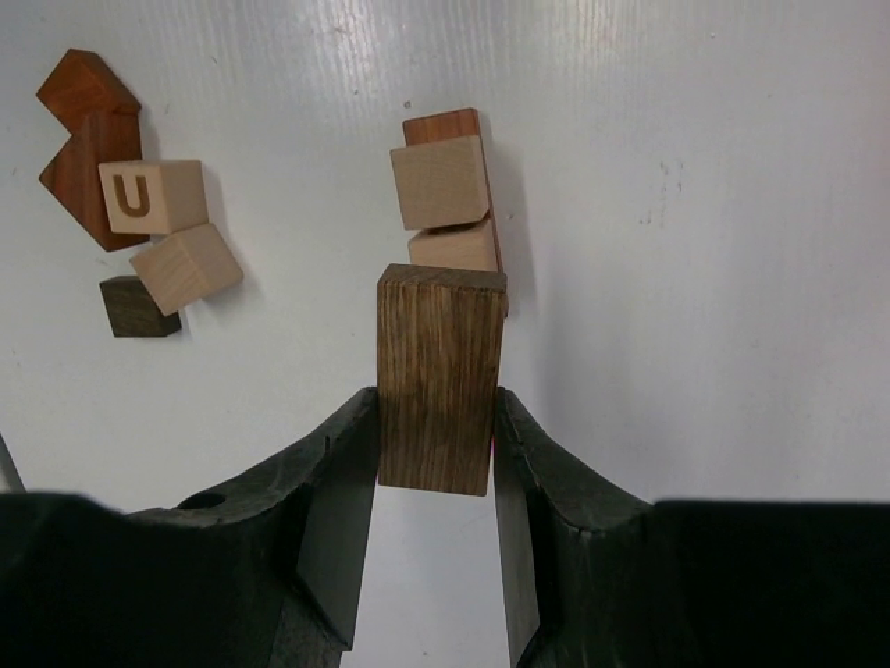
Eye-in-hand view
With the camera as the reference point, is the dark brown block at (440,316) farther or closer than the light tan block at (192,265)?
closer

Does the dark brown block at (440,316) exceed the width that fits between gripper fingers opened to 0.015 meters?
yes

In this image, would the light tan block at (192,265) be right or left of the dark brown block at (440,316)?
left

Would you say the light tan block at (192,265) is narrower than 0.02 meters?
no

